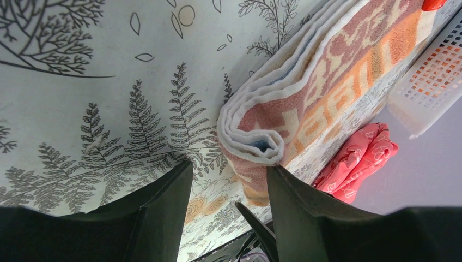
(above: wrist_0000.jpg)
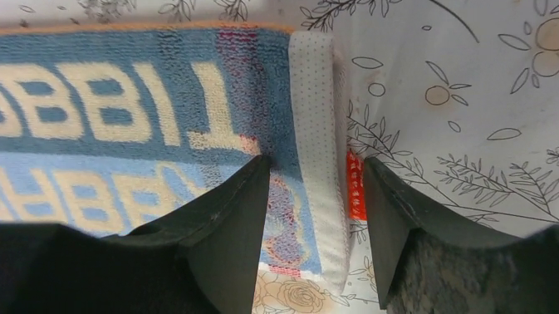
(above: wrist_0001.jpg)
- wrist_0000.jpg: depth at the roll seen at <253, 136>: 13.4 cm
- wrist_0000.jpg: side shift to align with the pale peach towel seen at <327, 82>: 7.5 cm to the right
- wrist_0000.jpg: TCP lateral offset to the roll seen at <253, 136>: 1.5 cm to the right
